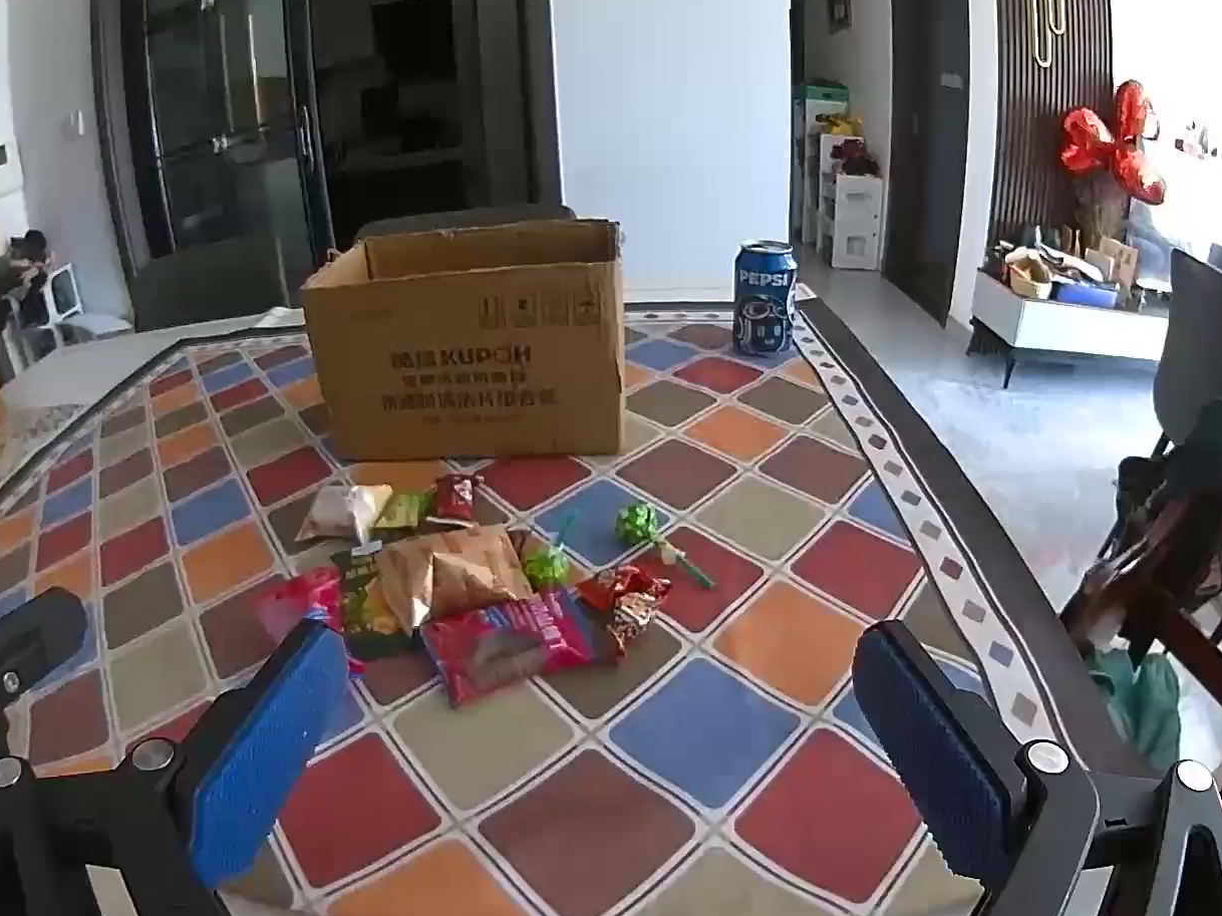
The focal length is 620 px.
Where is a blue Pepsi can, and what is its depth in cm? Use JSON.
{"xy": [767, 266], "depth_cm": 57.1}
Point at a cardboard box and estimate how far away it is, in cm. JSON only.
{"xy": [453, 339], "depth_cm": 41.7}
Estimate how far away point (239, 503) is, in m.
0.435
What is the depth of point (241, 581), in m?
0.357
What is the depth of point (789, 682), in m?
0.280
